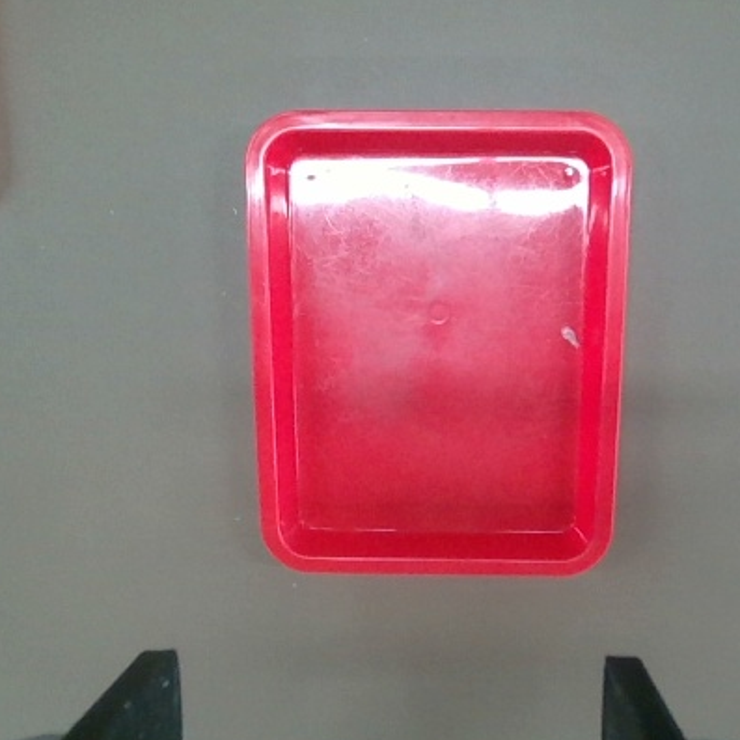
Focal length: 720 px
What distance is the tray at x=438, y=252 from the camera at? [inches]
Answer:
20.8
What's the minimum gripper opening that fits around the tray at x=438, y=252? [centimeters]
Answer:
26.0
